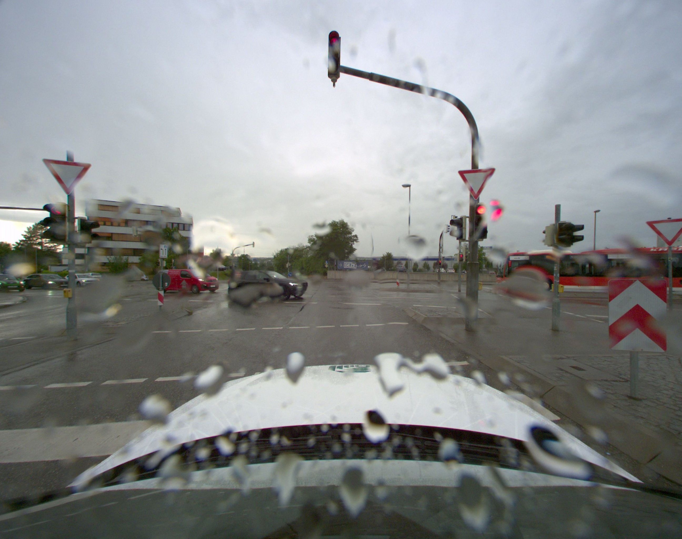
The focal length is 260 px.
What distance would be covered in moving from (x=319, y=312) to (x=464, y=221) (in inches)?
217

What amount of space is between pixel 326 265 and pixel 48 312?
3820 centimetres

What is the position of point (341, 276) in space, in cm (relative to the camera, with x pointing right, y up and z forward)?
(-73, -148, 4475)

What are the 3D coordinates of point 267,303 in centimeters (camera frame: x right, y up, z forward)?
(-385, -171, 1250)

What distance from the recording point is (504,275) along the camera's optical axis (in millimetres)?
19901

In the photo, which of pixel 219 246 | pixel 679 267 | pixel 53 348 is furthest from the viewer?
pixel 219 246

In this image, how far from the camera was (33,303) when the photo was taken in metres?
13.6

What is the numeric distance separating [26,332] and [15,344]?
1.89 m

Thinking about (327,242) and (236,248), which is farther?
(327,242)

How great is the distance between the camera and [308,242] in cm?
6762

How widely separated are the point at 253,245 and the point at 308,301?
3299 centimetres

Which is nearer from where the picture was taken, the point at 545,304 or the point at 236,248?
the point at 545,304

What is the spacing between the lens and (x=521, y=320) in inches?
315

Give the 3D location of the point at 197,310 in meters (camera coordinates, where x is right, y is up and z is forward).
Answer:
(-6.01, -1.70, 10.37)

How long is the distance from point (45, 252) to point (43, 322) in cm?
10718

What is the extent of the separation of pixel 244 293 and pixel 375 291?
333 inches

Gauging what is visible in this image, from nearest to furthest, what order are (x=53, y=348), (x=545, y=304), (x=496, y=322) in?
(x=545, y=304) < (x=53, y=348) < (x=496, y=322)

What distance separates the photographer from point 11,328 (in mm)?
7454

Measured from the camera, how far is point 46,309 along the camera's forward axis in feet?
37.8

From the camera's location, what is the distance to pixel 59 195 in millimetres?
5656

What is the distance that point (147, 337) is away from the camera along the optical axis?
8569 mm

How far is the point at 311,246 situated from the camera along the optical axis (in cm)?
6099

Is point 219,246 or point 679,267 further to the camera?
point 219,246
